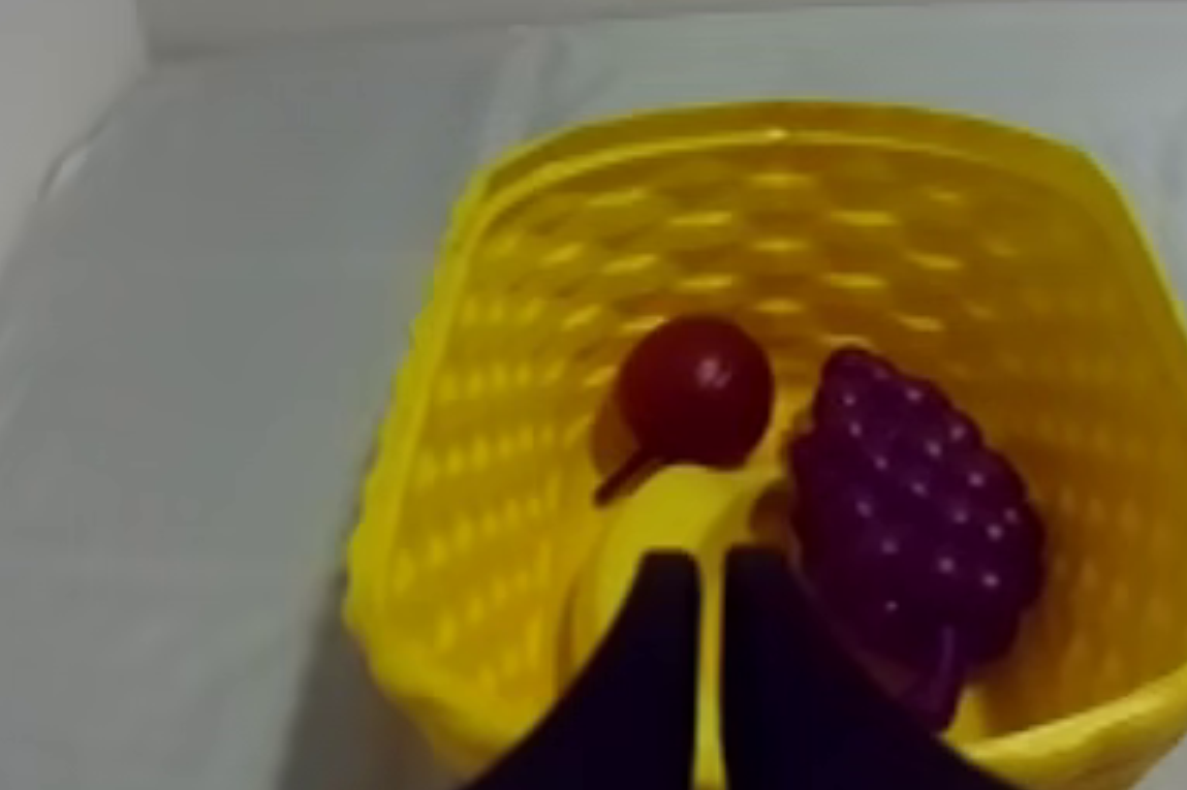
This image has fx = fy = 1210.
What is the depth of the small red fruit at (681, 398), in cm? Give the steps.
Real span ≈ 5.1 cm
Edge pixels: (612, 417), (774, 374)
Span in the image = sqrt((774 - 612)^2 + (417 - 374)^2) = 168 px
Distance from the camera = focal length * real span / span in the image = 1210 * 5.1 / 168 = 36.7 cm
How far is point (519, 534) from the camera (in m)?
0.320
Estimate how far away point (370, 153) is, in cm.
58.6
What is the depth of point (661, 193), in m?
0.373
